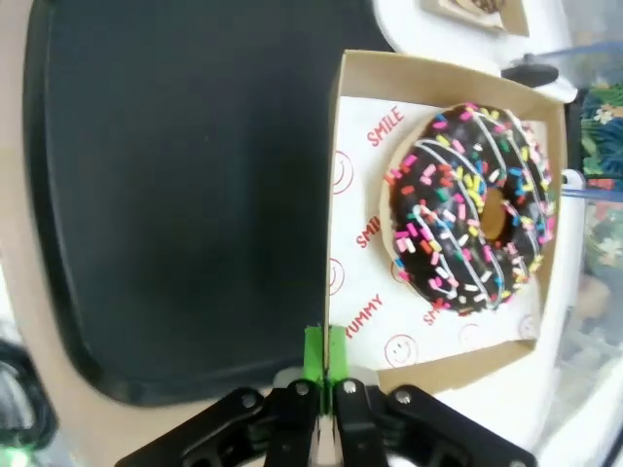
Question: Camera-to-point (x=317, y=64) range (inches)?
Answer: About 8.6 inches.

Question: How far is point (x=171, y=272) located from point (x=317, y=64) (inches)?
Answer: I'd say 6.6 inches.

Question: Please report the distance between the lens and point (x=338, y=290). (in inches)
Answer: Somewhere near 6.2 inches.

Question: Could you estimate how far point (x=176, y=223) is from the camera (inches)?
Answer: I'd say 8.5 inches.

